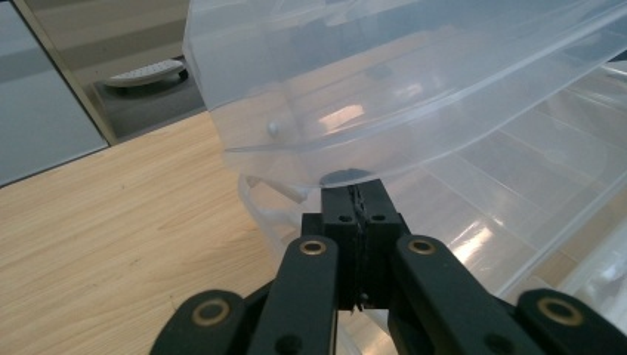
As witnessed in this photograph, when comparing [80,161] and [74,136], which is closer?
[80,161]

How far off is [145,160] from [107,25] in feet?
3.341

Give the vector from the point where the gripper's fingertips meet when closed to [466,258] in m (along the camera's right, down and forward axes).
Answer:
(0.124, 0.064, 0.166)

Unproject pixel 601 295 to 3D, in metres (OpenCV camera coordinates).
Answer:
(0.225, 0.093, 0.251)

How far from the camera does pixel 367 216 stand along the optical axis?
0.273 feet

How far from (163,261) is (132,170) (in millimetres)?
153

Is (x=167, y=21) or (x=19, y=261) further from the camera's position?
(x=167, y=21)

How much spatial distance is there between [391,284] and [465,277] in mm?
22

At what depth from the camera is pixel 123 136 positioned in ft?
4.793

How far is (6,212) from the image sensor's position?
1.175ft

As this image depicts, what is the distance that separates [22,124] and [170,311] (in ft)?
4.194

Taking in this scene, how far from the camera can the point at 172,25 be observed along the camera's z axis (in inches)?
48.45

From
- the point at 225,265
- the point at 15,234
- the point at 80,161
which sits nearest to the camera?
the point at 225,265

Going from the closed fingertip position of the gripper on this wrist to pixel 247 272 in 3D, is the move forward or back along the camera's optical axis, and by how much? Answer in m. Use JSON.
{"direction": "forward", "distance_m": 0.174}

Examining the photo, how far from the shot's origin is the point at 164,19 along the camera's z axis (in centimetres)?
120.7

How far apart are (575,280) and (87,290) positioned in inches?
16.43

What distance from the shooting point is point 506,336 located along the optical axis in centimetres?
4.8

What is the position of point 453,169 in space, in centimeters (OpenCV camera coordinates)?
(15.2, -0.8, 35.1)

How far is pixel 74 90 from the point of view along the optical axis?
116.0 cm

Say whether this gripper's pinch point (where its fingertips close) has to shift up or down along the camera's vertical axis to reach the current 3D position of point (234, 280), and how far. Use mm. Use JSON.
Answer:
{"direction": "down", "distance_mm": 84}

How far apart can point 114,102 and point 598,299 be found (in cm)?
198.5

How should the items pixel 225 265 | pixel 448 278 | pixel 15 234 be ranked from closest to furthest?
1. pixel 448 278
2. pixel 225 265
3. pixel 15 234

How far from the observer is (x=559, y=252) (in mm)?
281

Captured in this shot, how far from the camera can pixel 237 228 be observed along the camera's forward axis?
0.324 meters

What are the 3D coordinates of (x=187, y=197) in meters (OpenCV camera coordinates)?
(-0.142, 0.023, 0.358)

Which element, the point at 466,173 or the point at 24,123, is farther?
the point at 24,123

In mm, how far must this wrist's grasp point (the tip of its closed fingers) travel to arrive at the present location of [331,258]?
46
